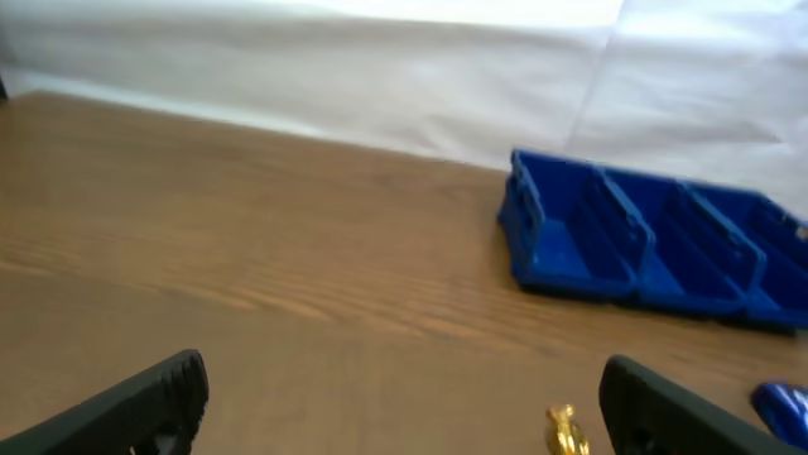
**Would it be false to say the blue-wrapped candy near (782, 407) is to the left of the gold-wrapped candy near (564, 434) from the camera's view?**
yes

**If something were placed exactly halfway between the blue-wrapped candy near (782, 407) and the gold-wrapped candy near (564, 434), would it appear to the left of the blue-wrapped candy near (782, 407)?**
yes

